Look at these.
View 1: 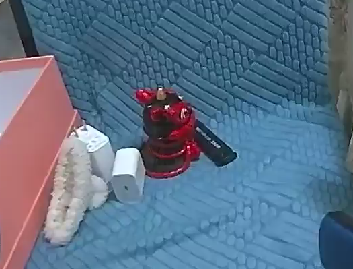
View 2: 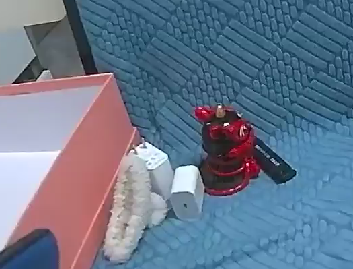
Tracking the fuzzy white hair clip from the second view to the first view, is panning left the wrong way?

No

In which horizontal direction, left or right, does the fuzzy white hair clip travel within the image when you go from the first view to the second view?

Right

